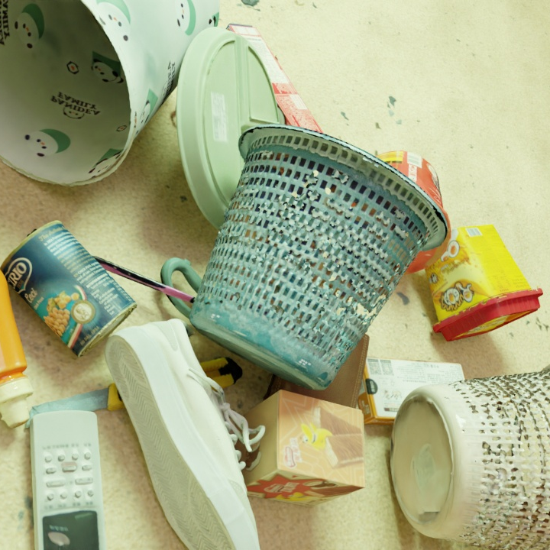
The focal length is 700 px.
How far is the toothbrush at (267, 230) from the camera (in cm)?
84.4
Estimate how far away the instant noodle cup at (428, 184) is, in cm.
89.1
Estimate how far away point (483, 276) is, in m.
0.84
